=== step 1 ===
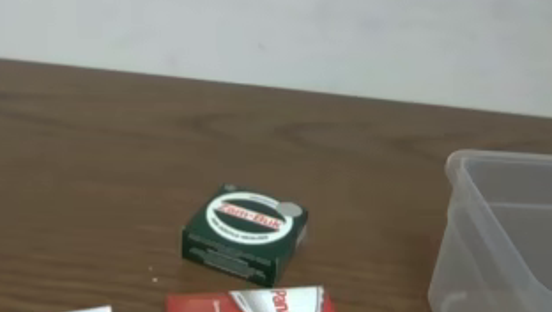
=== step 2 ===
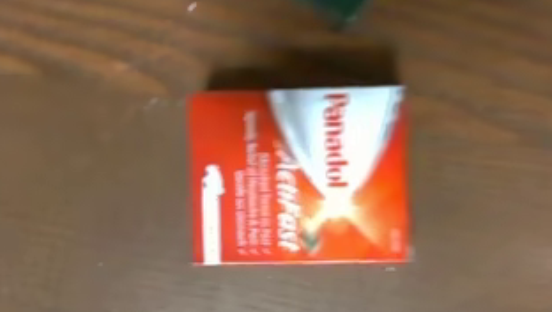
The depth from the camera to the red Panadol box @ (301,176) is 9.0 inches.
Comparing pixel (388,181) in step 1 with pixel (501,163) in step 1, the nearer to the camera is pixel (501,163) in step 1.
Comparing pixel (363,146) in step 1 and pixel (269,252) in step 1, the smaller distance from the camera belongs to pixel (269,252) in step 1.
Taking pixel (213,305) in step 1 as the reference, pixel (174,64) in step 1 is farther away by 12.4 inches.
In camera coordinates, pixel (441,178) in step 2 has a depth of 9.9 inches.
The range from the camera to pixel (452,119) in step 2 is 9.9 inches.
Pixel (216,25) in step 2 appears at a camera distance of 10.4 inches.
